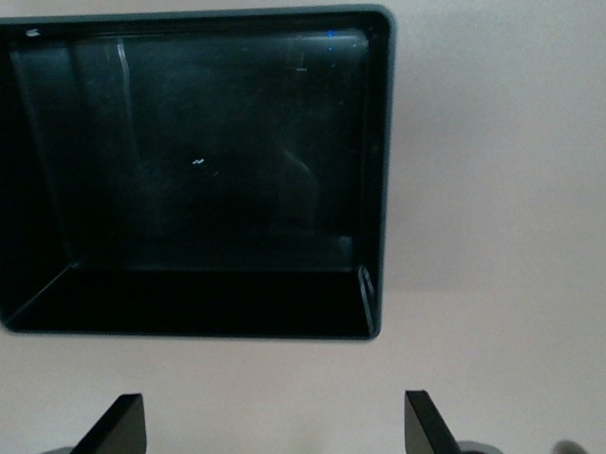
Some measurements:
Pixel (119, 215) closer than 270 millimeters to the lens?
nope

How far from the camera would you say pixel (168, 43) is?
about 370 millimeters

Could you estimate how far pixel (337, 152) is from the camera?
about 396 millimeters

Is pixel (198, 63) less than 700 millimeters away from where the picture was taken?
yep

distance from camera to pixel (16, 249)?
about 380 millimeters

Quick one: depth of pixel (192, 324)?
about 369 millimeters

Work out how far pixel (198, 63) is from pixel (119, 215).
about 167 millimeters

Any idea how far pixel (291, 31) is from pixel (168, 43)?
about 104 millimeters

